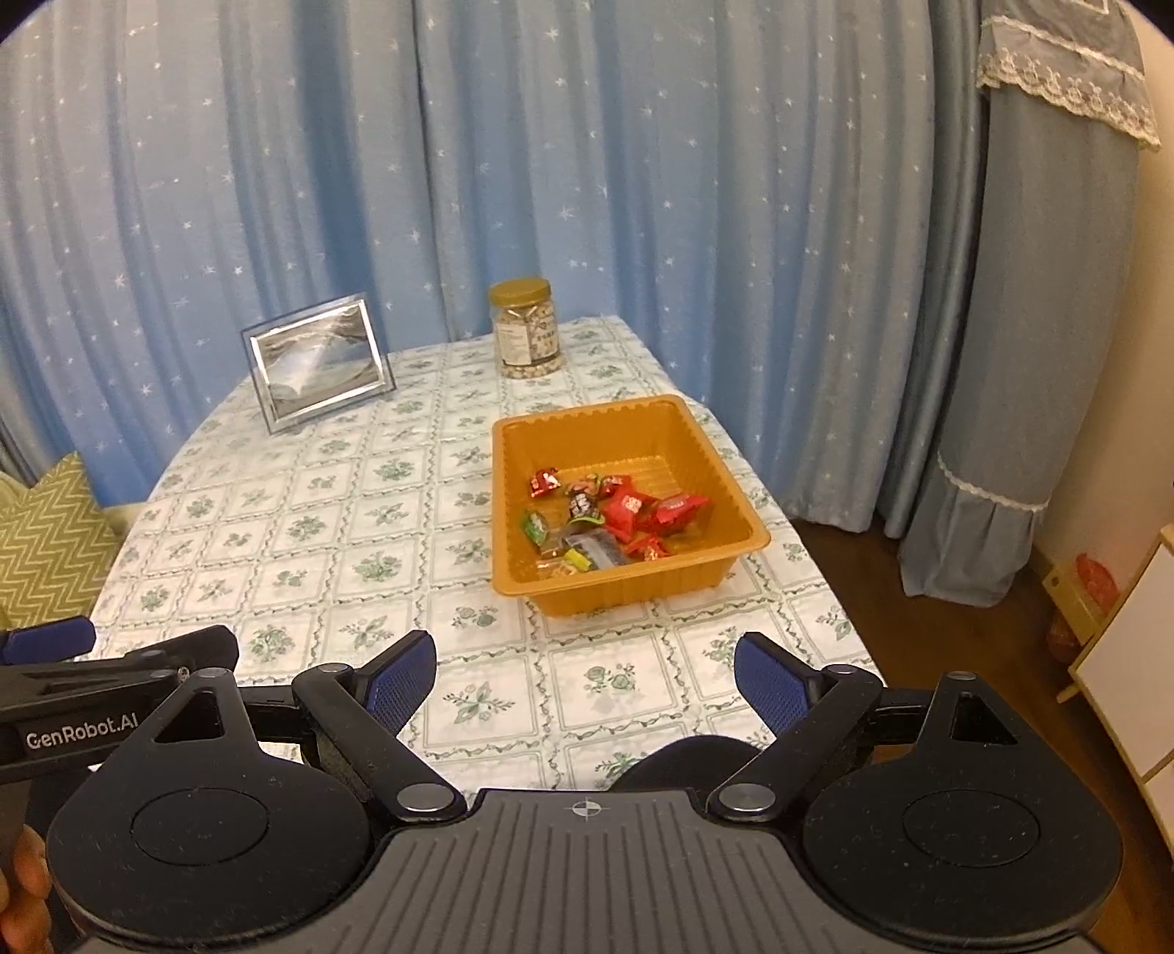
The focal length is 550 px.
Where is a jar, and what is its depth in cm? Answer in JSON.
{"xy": [523, 306], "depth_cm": 78.2}
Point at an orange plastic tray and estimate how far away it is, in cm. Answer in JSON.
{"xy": [650, 439], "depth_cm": 63.0}
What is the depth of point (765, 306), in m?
1.07
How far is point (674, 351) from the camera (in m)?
1.22
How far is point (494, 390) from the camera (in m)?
0.82
